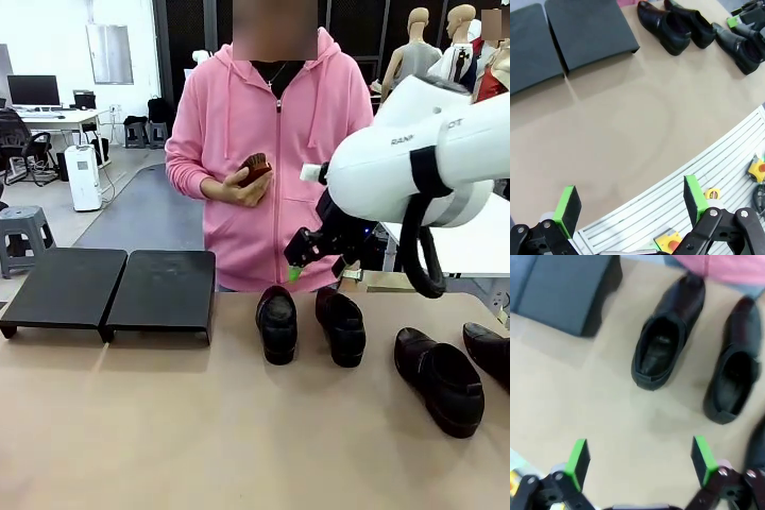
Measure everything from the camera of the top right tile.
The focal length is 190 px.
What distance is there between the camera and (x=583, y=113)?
0.49 meters

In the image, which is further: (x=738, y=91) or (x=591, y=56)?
(x=738, y=91)

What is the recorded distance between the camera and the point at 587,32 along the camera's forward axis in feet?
1.55

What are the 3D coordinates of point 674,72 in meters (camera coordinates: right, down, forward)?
(0.124, -0.182, 0.608)

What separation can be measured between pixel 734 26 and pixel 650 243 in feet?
3.22

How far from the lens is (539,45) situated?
0.42 meters

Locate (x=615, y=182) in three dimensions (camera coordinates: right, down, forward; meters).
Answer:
(-0.055, 0.138, 0.468)

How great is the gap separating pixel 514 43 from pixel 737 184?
92.8 centimetres

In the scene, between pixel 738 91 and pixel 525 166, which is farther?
pixel 738 91

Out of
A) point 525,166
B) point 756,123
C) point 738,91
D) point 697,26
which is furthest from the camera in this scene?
point 756,123

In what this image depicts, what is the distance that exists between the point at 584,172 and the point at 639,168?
0.14 m

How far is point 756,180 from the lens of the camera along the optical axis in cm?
71.4

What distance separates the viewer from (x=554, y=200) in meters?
0.42

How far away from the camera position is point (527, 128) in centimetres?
44.5

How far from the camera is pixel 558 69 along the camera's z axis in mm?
441

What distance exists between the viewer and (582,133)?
1.577 feet

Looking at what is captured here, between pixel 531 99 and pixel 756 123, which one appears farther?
pixel 756 123

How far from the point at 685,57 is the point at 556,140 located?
504 millimetres

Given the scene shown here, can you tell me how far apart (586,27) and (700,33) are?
402 mm

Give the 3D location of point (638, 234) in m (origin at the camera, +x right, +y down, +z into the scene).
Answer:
(0.006, 0.356, 0.572)

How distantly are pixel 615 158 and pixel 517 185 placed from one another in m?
0.27

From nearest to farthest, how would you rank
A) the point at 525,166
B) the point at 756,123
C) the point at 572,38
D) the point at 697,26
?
the point at 525,166, the point at 572,38, the point at 697,26, the point at 756,123

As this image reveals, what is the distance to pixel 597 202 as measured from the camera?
0.44m
